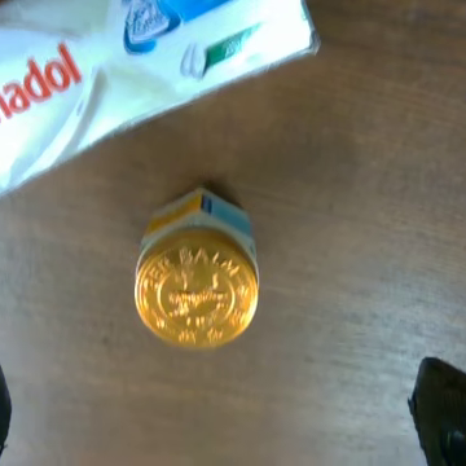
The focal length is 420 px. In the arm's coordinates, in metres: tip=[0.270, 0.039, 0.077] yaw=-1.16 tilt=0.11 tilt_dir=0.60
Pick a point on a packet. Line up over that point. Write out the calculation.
Packet: at (56, 71)
Spot straight below the gripper: (214, 302)
Error right in the picture ≈ -0.048 m
Error up in the picture ≈ 0.067 m
Picture right, in the arm's axes = (cos(yaw), sin(yaw)) = (cos(-1.16), sin(-1.16)) = (0.399, -0.917)
Picture up, in the arm's axes = (-sin(yaw), cos(yaw)) = (0.917, 0.399)
Move = error right × picture right + error up × picture up = -0.048 × (0.399, -0.917) + 0.067 × (0.917, 0.399) = (0.042, 0.071) m
Target = tip + move = (0.270, 0.039) + (0.042, 0.071) = (0.312, 0.110) m
Length of the move = √(0.042² + 0.071²) = 0.082 m
Lined up before moving (within 0.02 m)? 0.082 ≥ 0.02, so no
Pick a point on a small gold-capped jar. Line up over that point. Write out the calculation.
Small gold-capped jar: at (197, 278)
Spot straight below the gripper: (214, 302)
Error right in the picture ≈ -0.005 m
Error up in the picture ≈ 0.008 m
Picture right, in the arm's axes = (cos(yaw), sin(yaw)) = (cos(-1.16), sin(-1.16)) = (0.399, -0.917)
Picture up, in the arm's axes = (-sin(yaw), cos(yaw)) = (0.917, 0.399)
Move = error right × picture right + error up × picture up = -0.005 × (0.399, -0.917) + 0.008 × (0.917, 0.399) = (0.005, 0.008) m
Target = tip + move = (0.270, 0.039) + (0.005, 0.008) = (0.275, 0.047) m
Length of the move = √(0.005² + 0.008²) = 0.009 m
Lined up before moving (within 0.02 m)? 0.009 < 0.02, so yes
